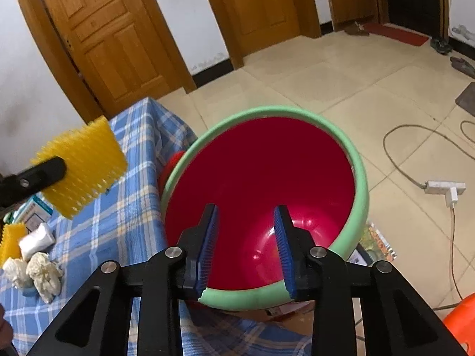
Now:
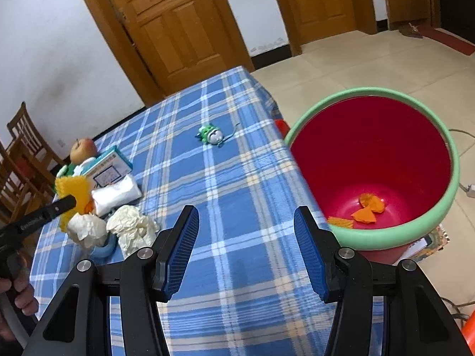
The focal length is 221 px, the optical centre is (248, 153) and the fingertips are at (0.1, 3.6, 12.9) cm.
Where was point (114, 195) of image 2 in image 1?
[33, 242]
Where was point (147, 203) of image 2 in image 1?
[57, 249]
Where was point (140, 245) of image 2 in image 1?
[48, 288]
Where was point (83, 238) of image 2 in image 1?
[14, 280]
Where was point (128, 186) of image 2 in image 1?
[42, 234]
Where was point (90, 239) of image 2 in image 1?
[20, 281]
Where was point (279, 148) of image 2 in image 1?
[145, 195]
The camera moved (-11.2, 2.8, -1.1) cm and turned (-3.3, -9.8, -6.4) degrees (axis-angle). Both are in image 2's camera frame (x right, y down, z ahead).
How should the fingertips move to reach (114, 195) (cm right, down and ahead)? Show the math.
Match in image 1: (33, 242)
Lens distortion: too large to triangulate
Depth ≈ 24.6 cm
Right of the camera ≈ -17.4 cm
Down from the camera ≈ 5.4 cm
Offset = (right, down, depth) − fingertips = (-17.4, 5.4, 24.6) − (0.1, 3.6, 12.9) = (-17.5, 1.8, 11.7) cm
Between the fingers? no
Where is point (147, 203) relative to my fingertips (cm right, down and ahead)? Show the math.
Match in image 1: (57, 249)
Lens distortion: too large to triangulate
Depth ≈ 25.9 cm
Right of the camera ≈ -13.0 cm
Down from the camera ≈ 6.5 cm
Offset = (right, down, depth) − fingertips = (-13.0, 6.5, 25.9) − (0.1, 3.6, 12.9) = (-13.1, 2.9, 13.0) cm
Between the fingers? no
